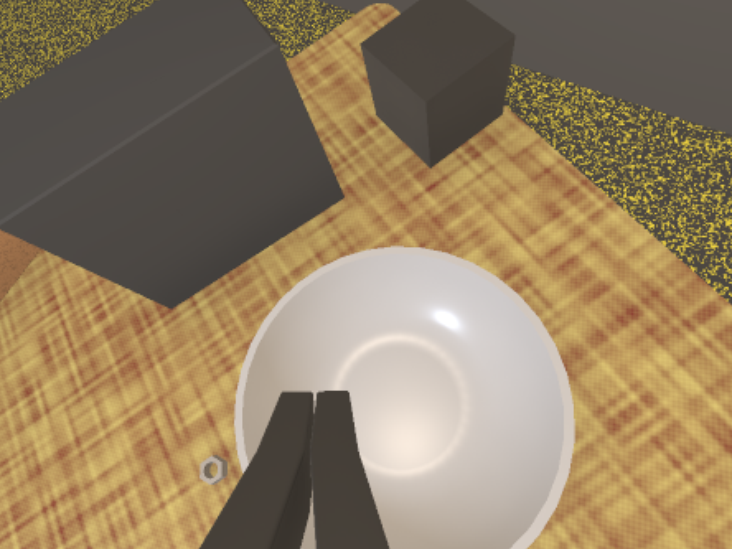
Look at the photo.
Query: Estimate depth: the nut @ (206,469).
[A] 62.5cm
[B] 33.0cm
[C] 118.4cm
[D] 17.4cm
Result: [D] 17.4cm
Query: What depth would a depth sensor at the camera report for the box @ (160,147)?
[A] 25.2cm
[B] 13.5cm
Result: [B] 13.5cm
Query: Could you check which is nearer to the camera, the point at (556,289) or the point at (642,38)?
[A] the point at (556,289)
[B] the point at (642,38)
Result: [A] the point at (556,289)
Query: Quick one: depth of the bowl @ (426,406)?
[A] 16.7cm
[B] 8.8cm
[C] 2.4cm
[D] 4.6cm
Result: [A] 16.7cm
Query: For this image, is the camera closer to the cube @ (439,73) or not, when compared with the point at (101,300)?
[A] No
[B] Yes
Result: [B] Yes
Query: Distance of the point at (17,286) from the lens?
[A] 10.8cm
[B] 5.0cm
[C] 23.1cm
Result: [C] 23.1cm
Query: What distance is there between the cube @ (439,73) and the box @ (160,147)?
[A] 19.1cm
[B] 10.8cm
Result: [B] 10.8cm
